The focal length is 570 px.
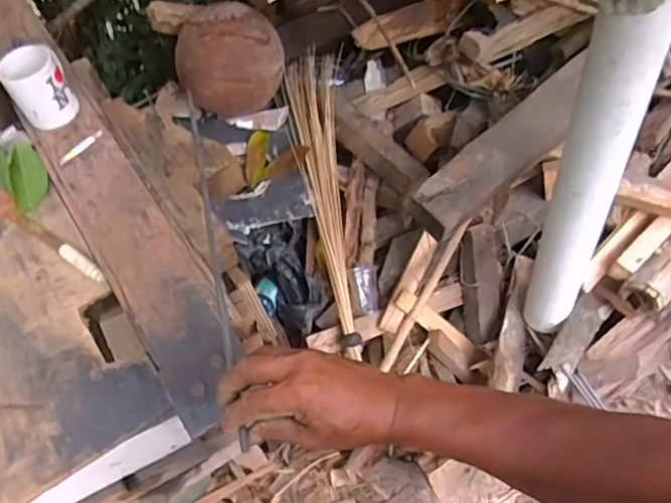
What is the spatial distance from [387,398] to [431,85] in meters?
0.909

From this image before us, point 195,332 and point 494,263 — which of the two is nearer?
point 195,332

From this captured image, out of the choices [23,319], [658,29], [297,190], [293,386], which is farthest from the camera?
[297,190]

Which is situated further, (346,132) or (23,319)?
(346,132)

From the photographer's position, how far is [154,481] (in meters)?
0.785

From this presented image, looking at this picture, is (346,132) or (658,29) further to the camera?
(346,132)

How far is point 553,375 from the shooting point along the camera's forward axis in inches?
43.63

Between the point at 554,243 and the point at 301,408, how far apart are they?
0.693 metres

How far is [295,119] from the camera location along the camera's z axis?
1.194 m

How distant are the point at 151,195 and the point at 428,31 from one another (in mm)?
772

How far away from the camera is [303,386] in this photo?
0.452 meters

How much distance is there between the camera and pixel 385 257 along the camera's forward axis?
123.7cm

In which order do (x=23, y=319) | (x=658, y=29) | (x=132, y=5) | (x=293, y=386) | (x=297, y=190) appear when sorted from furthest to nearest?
(x=132, y=5) → (x=297, y=190) → (x=23, y=319) → (x=658, y=29) → (x=293, y=386)

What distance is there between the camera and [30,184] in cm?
83.8

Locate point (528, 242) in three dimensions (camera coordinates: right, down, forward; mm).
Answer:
(415, -18, 1234)

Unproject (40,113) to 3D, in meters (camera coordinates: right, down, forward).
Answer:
(-0.435, -0.204, 0.824)

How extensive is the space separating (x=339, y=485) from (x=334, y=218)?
589 mm

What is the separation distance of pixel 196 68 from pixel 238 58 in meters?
0.094

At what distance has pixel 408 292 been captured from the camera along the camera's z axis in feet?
3.864

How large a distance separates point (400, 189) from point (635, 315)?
0.510 m

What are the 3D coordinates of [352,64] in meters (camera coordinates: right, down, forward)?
(0.040, -0.441, 1.340)

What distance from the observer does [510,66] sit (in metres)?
1.194

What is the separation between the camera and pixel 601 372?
112.8 cm
